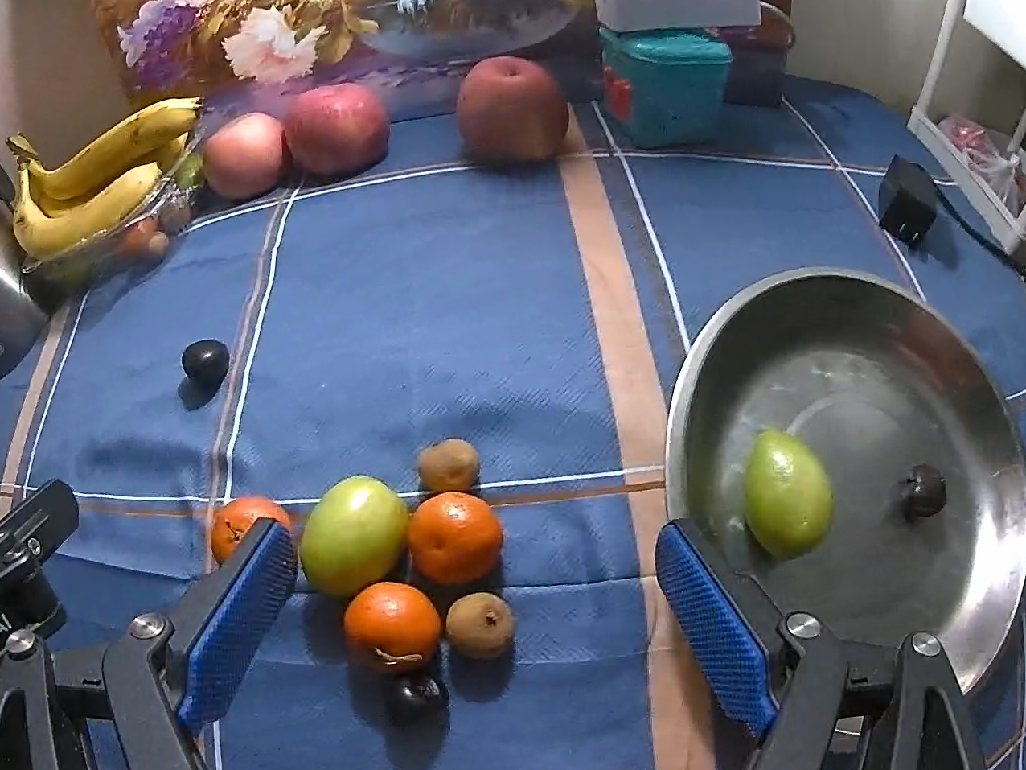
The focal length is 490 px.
(1) Quick check: the green fruit @ x=354, y=531 wider than 1.5 centimetres? True or false?
Solution: true
